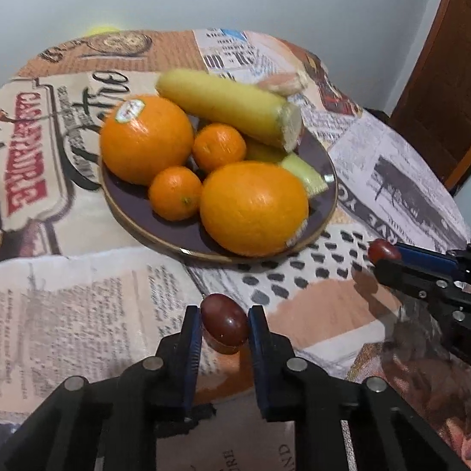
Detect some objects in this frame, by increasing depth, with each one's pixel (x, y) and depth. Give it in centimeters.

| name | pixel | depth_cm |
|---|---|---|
| large orange fruit | [250, 208] | 12.8 |
| large orange fruit | [143, 136] | 13.9 |
| yellow-green cut vegetable | [268, 118] | 14.7 |
| large orange fruit | [174, 194] | 14.8 |
| large orange fruit | [216, 145] | 15.6 |
| dark purple plate | [129, 203] | 15.7 |
| yellow-green cut vegetable | [314, 184] | 16.5 |

